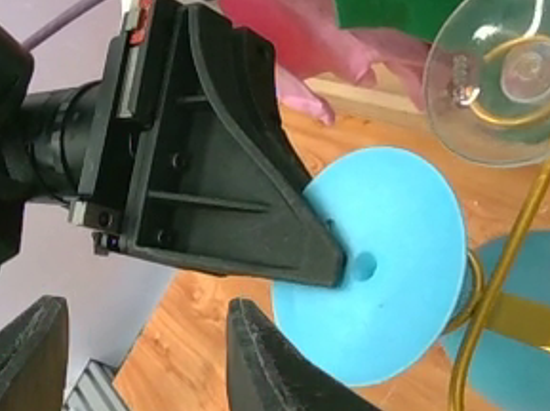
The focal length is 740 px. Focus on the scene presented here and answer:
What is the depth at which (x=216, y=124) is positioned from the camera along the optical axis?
277 mm

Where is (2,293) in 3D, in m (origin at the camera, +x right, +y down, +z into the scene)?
(-0.350, 0.114, 0.916)

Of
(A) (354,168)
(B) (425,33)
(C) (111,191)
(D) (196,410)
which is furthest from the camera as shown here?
(D) (196,410)

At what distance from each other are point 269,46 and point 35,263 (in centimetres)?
70.1

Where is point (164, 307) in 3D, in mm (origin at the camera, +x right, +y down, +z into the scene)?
(-144, 132, 948)

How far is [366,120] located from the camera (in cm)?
82.9

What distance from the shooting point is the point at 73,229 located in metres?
0.94

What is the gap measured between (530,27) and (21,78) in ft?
0.67

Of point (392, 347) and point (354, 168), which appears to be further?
point (354, 168)

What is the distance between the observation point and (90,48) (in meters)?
0.88

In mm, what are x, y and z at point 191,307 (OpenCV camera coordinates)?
(-104, 125, 902)

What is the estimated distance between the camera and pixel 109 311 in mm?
1010

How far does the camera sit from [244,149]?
0.870 ft

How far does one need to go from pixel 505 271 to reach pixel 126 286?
0.83 m

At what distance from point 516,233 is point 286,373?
155mm

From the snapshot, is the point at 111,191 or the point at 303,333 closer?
the point at 303,333

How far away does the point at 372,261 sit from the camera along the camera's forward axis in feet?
0.77

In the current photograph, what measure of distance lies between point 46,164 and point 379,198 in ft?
0.52

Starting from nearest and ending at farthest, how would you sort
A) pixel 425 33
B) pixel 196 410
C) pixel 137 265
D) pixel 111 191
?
pixel 111 191
pixel 425 33
pixel 196 410
pixel 137 265

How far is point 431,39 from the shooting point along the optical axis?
1.462 ft

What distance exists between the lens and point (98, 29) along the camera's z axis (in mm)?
881

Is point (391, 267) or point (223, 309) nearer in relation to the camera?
point (391, 267)

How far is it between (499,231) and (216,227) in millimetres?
435
